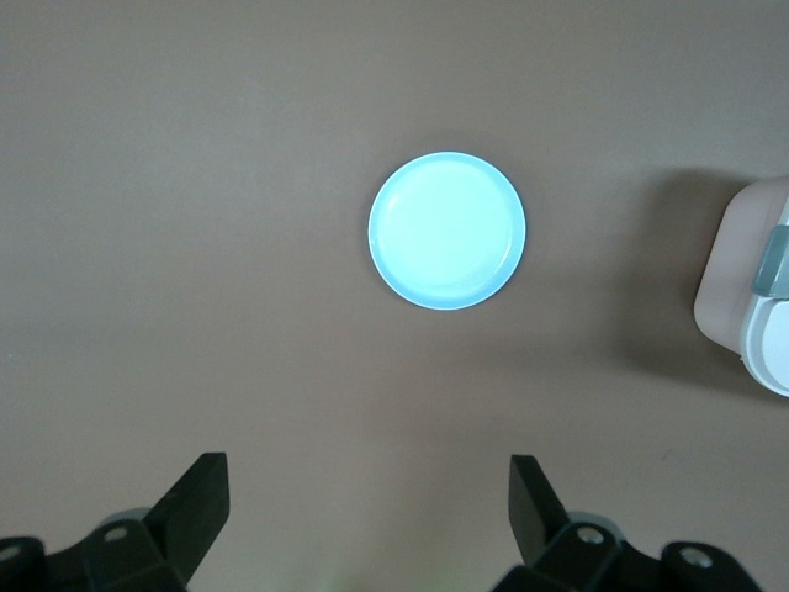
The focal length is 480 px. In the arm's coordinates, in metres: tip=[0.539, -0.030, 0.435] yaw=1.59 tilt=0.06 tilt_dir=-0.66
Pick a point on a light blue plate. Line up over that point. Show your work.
Light blue plate: at (448, 221)
Where the gripper would land: (404, 302)
Gap right in the picture ~ 0.056 m
Gap up in the picture ~ 0.099 m
Picture right, in the arm's axes = (cos(yaw), sin(yaw)) = (cos(1.59), sin(1.59)) = (-0.019, 1.000)
Picture up, in the arm's axes = (-sin(yaw), cos(yaw)) = (-1.000, -0.019)
Move = gap right * picture right + gap up * picture up = 0.056 * (-0.019, 1.000) + 0.099 * (-1.000, -0.019) = (-0.100, 0.054) m
New position = tip + move = (0.539, -0.030) + (-0.100, 0.054) = (0.439, 0.024) m
Length of the move = sqrt((-0.100)**2 + 0.054**2) = 0.114 m
Lined up already (within 0.02 m)? 0.114 >= 0.02, so no
